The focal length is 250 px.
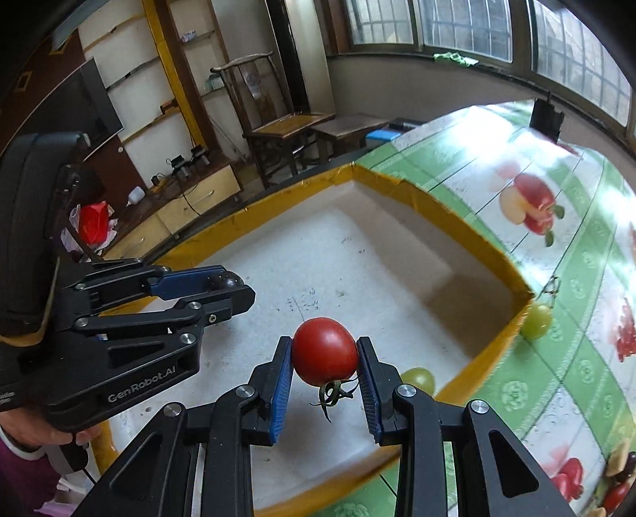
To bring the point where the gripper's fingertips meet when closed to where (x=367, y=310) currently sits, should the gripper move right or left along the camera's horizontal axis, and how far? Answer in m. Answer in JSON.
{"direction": "right", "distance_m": 0.031}

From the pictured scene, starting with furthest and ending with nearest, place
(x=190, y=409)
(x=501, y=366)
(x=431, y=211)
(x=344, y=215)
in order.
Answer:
(x=344, y=215) > (x=431, y=211) > (x=501, y=366) > (x=190, y=409)

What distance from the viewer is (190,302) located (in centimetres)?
11.7

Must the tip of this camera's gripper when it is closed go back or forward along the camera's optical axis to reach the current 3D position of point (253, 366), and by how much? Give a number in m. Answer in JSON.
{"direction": "forward", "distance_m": 0.023}

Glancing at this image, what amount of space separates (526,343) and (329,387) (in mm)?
146

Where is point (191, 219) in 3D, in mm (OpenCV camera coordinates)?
(-866, -428, 1455)

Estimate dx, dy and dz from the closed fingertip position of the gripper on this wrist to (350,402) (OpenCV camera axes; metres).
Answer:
(0.017, 0.033, 0.001)

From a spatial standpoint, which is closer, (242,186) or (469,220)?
(469,220)

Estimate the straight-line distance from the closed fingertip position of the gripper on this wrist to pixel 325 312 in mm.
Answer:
40

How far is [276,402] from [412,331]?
104 millimetres

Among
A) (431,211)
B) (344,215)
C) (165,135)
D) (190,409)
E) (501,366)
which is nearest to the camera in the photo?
(190,409)

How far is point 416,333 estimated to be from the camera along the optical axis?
14.6cm

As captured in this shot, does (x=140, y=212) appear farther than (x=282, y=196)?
Yes

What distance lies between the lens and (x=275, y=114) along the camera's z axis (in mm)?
1348

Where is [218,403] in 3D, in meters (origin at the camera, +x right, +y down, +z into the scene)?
(-0.034, 0.040, 0.069)

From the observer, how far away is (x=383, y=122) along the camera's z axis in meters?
1.064

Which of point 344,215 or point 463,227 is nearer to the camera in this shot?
point 463,227

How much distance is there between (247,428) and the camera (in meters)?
0.064

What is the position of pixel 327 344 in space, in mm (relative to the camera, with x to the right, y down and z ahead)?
(3, 27, 104)

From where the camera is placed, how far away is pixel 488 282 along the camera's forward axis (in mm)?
133

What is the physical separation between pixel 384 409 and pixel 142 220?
172.5 cm

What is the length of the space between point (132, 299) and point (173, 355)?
0.258ft

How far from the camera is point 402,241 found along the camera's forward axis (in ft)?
0.612

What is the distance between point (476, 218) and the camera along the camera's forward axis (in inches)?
7.30

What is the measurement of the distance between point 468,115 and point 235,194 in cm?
157.6

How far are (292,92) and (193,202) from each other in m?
1.018

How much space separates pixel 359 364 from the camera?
0.350 feet
